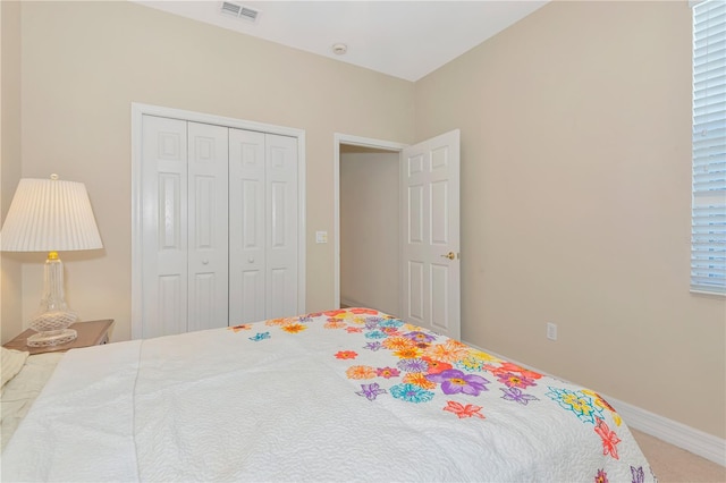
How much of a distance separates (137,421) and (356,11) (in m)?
2.76

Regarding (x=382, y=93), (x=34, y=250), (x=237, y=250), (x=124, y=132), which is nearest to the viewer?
(x=34, y=250)

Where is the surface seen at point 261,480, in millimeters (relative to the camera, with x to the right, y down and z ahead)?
(-194, 455, 656)

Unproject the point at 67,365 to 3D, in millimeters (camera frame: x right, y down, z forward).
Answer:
(-1011, 425, 1178)

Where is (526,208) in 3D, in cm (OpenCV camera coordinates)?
(125, -26, 263)

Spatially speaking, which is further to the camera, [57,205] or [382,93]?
[382,93]

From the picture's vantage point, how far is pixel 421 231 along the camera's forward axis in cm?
343

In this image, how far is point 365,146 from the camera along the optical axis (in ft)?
11.4

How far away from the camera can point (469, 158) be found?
10.2 ft

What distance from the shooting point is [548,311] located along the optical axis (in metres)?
2.49

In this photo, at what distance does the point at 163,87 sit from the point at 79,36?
1.73ft

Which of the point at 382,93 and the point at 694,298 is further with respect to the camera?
the point at 382,93

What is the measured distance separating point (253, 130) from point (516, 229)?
2.29 m

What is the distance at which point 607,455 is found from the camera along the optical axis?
88cm

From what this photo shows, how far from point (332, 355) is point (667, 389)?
193cm

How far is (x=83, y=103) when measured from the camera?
2270 mm

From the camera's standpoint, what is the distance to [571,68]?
2.34 m

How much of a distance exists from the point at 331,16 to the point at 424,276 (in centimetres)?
236

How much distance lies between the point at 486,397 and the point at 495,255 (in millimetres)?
2084

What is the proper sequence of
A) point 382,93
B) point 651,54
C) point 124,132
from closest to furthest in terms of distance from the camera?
point 651,54 → point 124,132 → point 382,93

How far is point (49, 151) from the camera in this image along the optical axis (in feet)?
7.13

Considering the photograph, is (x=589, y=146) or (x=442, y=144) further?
(x=442, y=144)

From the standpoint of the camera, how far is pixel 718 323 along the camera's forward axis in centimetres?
171
